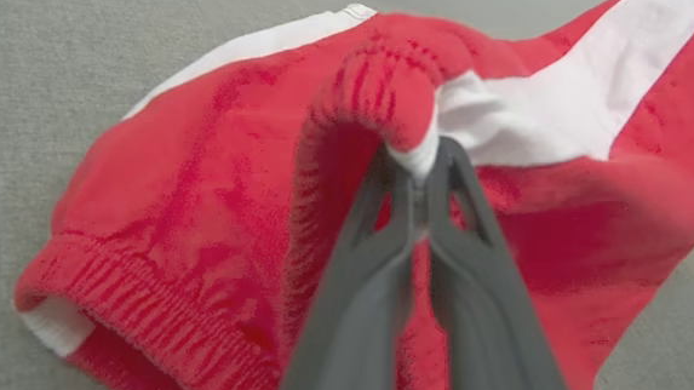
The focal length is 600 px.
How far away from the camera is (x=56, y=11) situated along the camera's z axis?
28.6cm

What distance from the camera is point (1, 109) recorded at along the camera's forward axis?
0.23 metres

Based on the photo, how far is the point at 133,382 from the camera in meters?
0.18

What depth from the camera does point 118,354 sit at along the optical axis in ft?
0.62

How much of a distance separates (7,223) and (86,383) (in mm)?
59

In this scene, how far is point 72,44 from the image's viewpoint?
272 millimetres

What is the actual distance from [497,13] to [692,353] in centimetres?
69.5

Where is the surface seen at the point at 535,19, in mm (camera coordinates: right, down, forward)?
(312, -289, 932)

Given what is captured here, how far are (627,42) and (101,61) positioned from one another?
0.744ft

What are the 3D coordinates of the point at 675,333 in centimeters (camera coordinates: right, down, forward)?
(18.0, 7.7, 31.5)

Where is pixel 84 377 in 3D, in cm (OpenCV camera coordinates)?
(-7.2, 5.0, 18.4)

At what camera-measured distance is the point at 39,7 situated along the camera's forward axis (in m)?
0.28

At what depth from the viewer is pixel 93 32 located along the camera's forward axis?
283mm

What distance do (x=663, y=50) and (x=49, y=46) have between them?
0.849 ft

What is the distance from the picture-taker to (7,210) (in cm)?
20.7

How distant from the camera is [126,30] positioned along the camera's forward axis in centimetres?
29.5
